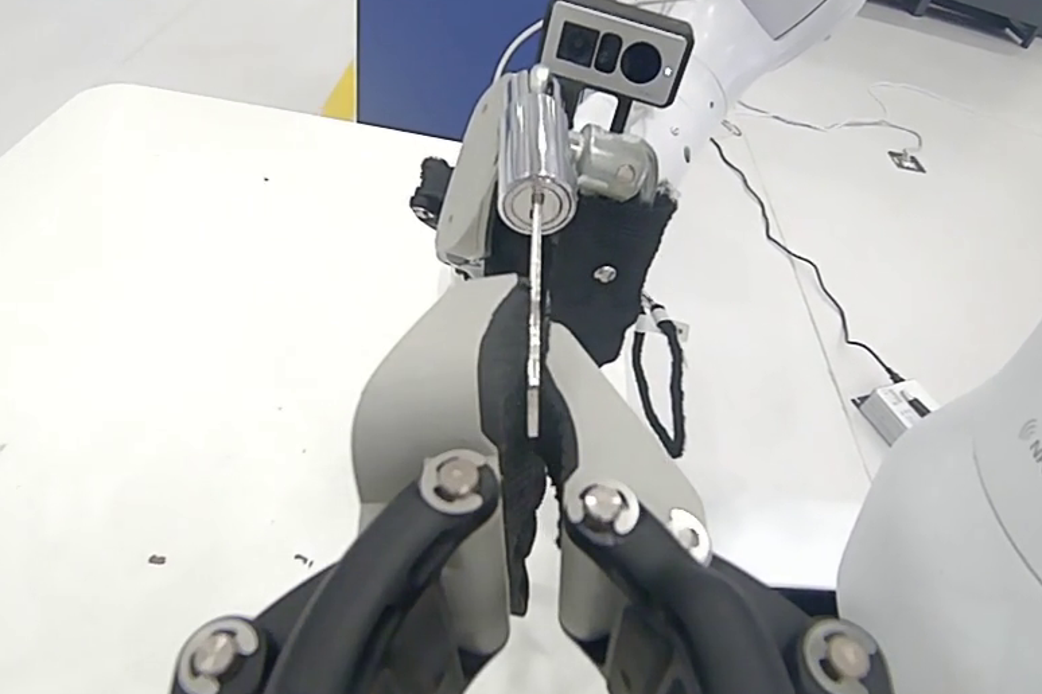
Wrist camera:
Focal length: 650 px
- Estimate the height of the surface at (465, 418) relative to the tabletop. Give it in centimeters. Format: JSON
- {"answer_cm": 29.7}
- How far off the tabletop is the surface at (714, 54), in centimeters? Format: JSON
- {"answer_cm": 23.2}
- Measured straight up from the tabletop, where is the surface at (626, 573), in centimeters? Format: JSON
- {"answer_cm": 30.7}
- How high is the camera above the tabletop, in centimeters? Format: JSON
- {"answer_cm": 38.3}
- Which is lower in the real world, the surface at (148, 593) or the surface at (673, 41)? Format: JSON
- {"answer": "surface at (148, 593)"}
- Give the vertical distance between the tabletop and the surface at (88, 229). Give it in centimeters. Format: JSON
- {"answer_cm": 0.0}
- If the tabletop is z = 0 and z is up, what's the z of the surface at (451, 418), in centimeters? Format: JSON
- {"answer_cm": 29.7}
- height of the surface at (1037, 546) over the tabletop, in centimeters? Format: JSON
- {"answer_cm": 16.9}
